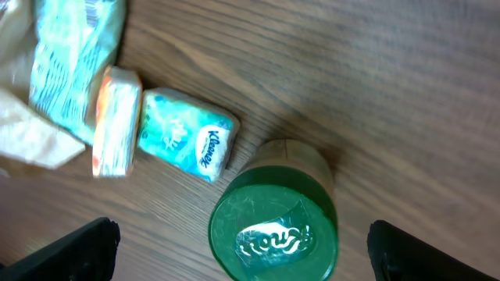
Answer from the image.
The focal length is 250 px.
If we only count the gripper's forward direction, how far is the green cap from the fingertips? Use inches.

0.7

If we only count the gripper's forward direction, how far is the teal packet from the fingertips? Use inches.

3.9

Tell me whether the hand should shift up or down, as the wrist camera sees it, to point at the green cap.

down

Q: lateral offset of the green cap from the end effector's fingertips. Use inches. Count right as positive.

+0.5

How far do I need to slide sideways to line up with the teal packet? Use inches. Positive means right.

-1.7

